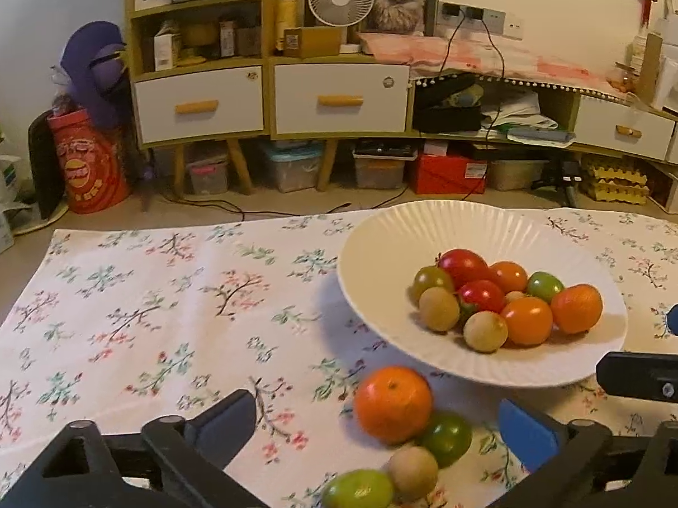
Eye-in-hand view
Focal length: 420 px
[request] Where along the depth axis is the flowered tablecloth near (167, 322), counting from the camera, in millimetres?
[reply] 283 millimetres, roughly.
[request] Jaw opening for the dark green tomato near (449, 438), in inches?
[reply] Around 1.0 inches across.
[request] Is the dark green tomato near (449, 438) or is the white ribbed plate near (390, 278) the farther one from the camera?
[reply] The white ribbed plate, I'd say.
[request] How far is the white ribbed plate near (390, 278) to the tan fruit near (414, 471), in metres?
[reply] Roughly 0.148 metres.
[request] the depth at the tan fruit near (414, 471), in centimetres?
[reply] That's 19.3 centimetres.
